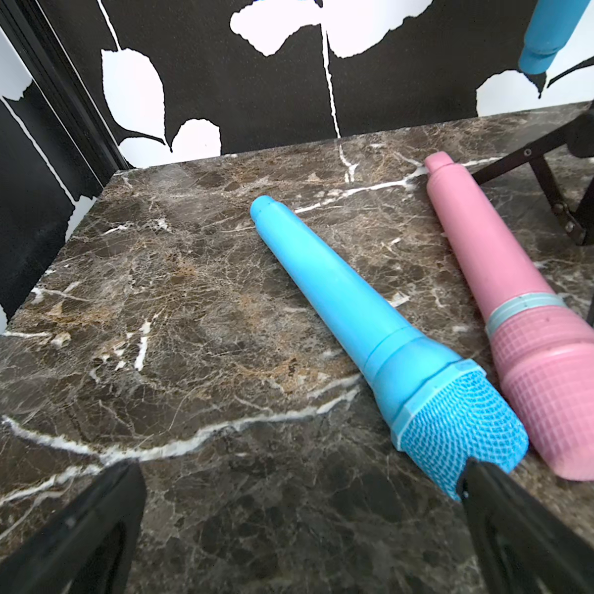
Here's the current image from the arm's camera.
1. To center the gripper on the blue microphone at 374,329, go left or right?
Right.
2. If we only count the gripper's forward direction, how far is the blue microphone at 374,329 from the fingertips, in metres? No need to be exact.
0.08 m.
